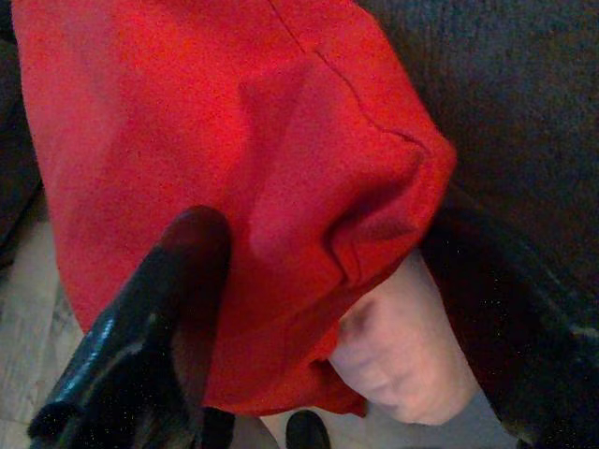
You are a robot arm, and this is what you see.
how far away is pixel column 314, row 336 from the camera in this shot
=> 4.0 in.
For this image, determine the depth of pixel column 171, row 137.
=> 4.2 in.
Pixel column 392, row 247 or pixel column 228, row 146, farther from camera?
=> Pixel column 228, row 146.
